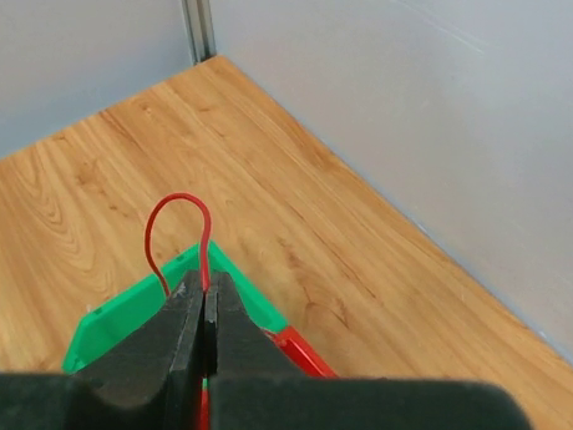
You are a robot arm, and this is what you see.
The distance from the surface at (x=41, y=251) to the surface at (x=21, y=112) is 0.238 metres.
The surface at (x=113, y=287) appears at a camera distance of 0.571 metres.
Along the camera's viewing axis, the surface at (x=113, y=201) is 0.646 metres out.
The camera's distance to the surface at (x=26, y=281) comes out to 0.577 metres.
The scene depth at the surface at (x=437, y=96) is 0.487 metres.
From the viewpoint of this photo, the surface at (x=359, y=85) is 0.571 metres away.
